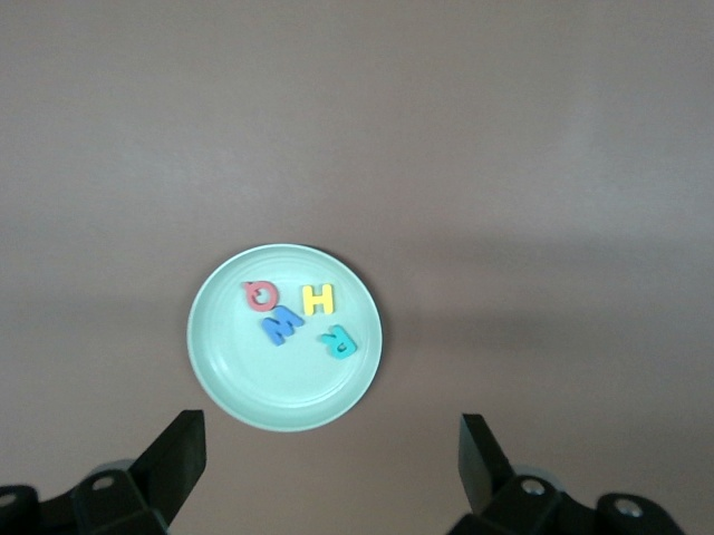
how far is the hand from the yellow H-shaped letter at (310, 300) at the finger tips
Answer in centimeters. 29.7
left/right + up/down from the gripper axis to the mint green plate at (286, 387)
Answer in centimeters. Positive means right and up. -7.2, -9.1
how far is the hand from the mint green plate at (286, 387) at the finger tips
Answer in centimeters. 32.4
